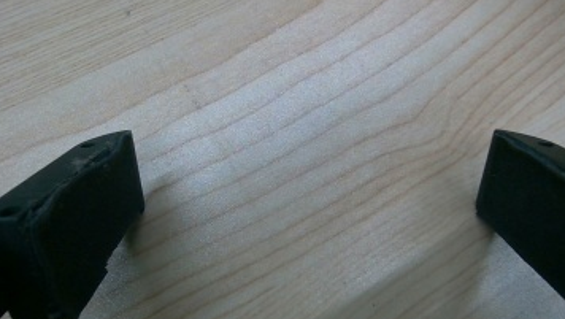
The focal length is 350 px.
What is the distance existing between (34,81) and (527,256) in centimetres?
14.3

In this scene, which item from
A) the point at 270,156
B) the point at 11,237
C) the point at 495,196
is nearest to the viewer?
the point at 11,237

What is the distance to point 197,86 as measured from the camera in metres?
0.108

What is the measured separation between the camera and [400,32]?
11.7 cm

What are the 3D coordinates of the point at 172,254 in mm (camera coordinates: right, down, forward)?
(-29, 25, 90)

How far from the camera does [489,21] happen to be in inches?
4.68

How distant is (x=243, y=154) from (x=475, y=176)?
6.7cm

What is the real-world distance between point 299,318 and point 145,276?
0.131 feet

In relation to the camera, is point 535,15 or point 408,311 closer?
point 408,311

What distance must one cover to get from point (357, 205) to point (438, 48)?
2.46 inches

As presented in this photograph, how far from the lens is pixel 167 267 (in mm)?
89

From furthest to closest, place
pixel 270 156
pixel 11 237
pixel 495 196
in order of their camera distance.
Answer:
pixel 270 156 > pixel 495 196 > pixel 11 237

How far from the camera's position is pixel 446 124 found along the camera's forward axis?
0.104m

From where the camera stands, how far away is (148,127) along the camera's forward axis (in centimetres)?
10.3

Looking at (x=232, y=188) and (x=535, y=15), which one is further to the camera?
(x=535, y=15)

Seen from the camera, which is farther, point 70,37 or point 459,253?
point 70,37

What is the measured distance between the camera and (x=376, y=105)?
10.6 centimetres

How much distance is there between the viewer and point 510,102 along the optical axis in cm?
10.7

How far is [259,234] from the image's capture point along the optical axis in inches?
3.62

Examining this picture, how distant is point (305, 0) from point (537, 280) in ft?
0.362

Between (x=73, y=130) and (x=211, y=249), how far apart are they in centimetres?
5.6

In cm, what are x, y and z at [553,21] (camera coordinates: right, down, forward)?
(9.6, -4.9, 11.9)

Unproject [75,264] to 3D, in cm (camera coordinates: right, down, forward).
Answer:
(-3.8, 1.9, 6.3)
